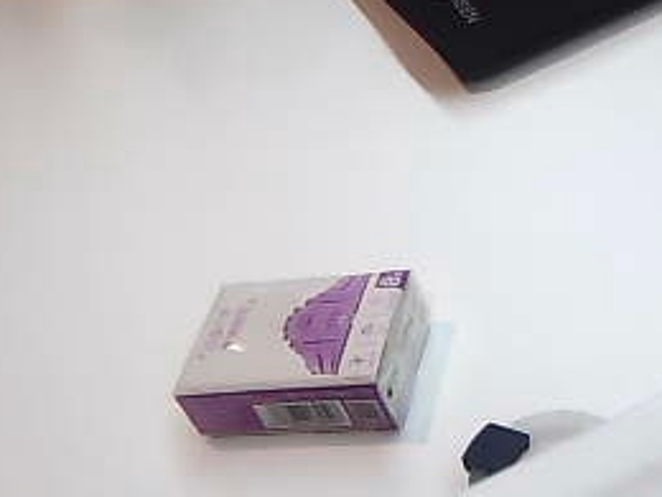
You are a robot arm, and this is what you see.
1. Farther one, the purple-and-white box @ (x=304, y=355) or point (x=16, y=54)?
Point (x=16, y=54)
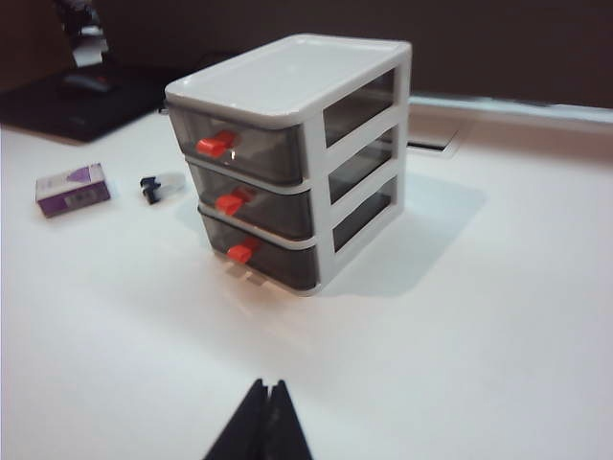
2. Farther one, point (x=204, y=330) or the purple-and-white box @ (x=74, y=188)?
The purple-and-white box @ (x=74, y=188)
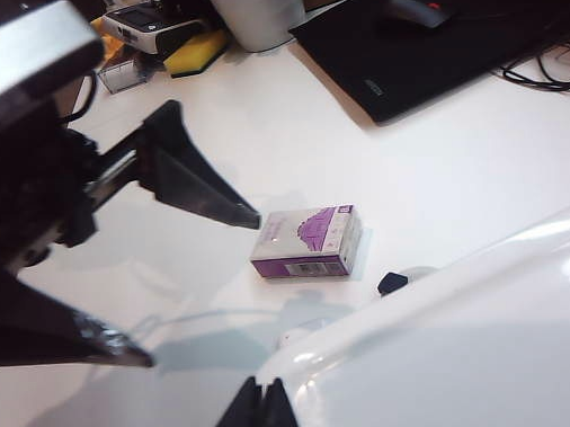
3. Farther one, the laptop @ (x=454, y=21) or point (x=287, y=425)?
The laptop @ (x=454, y=21)
